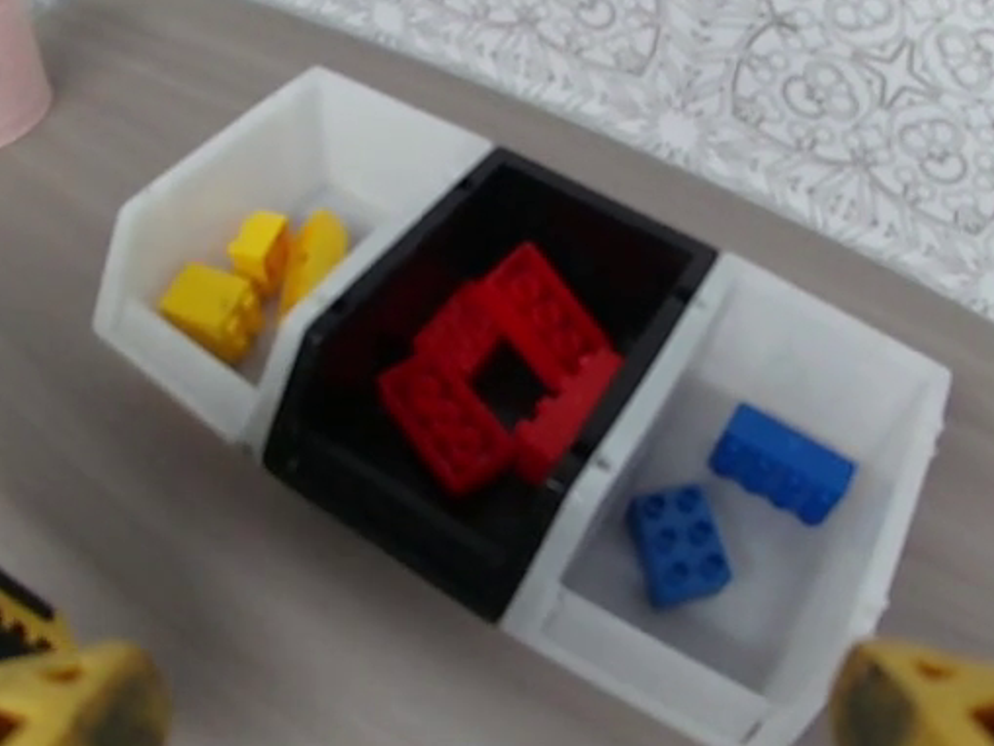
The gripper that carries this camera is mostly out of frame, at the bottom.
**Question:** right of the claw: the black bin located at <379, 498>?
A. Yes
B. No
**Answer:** B.

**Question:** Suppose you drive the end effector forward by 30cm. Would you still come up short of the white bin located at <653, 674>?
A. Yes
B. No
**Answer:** B.

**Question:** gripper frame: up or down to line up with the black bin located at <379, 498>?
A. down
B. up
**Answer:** A.

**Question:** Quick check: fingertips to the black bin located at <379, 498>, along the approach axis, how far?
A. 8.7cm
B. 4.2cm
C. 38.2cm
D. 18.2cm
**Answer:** D.

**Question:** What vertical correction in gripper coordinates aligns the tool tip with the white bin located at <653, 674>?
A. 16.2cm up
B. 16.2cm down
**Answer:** B.

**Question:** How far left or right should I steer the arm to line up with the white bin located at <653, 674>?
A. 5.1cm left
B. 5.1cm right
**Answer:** B.

